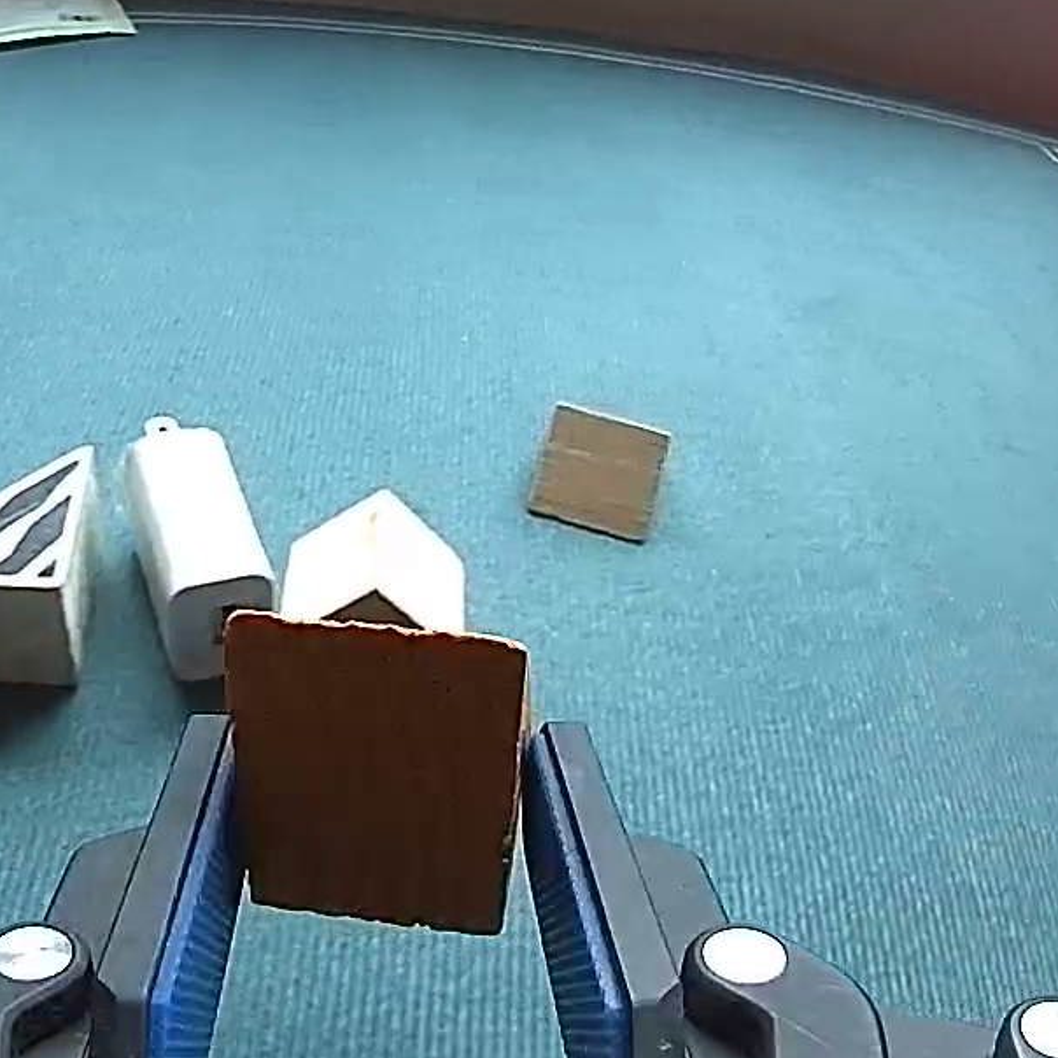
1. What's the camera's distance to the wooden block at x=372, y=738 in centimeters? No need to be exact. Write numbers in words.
ten centimetres
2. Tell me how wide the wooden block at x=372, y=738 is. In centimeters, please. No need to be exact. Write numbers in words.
three centimetres
